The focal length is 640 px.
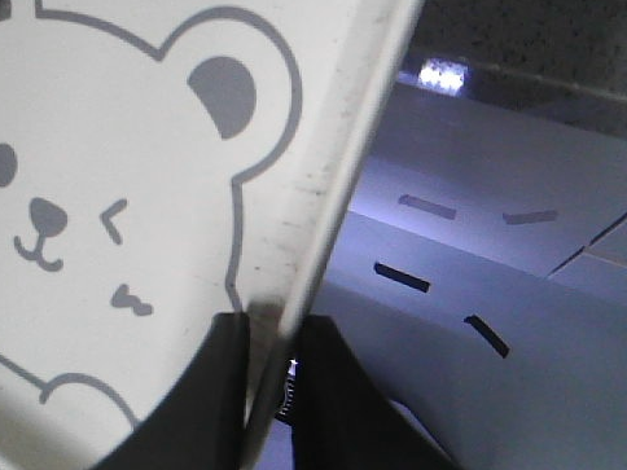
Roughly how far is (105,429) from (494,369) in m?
1.018

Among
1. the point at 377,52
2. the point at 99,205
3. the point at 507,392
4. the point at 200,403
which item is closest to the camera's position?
the point at 200,403

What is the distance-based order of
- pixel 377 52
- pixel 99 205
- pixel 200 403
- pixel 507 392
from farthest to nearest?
1. pixel 507 392
2. pixel 99 205
3. pixel 377 52
4. pixel 200 403

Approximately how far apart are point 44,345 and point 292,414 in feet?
0.217

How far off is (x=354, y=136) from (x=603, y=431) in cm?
107.7

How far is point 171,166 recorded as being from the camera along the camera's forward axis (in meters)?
0.129

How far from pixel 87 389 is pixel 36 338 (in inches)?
0.68

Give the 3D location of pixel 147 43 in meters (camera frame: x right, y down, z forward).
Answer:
(-0.034, -0.040, 0.129)

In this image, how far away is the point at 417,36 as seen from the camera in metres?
0.263

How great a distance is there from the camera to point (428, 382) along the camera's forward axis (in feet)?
3.618

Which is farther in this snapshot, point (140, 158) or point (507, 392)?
point (507, 392)

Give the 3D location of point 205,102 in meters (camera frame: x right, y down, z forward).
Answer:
(-0.022, -0.027, 0.126)

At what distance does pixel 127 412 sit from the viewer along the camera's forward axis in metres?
0.137

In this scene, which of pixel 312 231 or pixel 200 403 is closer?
pixel 200 403

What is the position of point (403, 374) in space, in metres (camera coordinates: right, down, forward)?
(0.152, 0.237, 1.111)

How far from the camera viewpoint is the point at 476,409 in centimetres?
107.7

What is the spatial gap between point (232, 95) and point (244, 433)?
2.72 inches

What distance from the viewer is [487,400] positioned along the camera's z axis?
3.529ft

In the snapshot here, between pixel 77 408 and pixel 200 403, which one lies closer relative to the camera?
pixel 200 403

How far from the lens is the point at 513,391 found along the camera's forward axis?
1071 mm

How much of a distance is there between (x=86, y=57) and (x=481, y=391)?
1.040 meters

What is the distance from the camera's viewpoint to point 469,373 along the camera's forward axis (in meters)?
1.089

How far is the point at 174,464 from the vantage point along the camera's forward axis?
70 millimetres
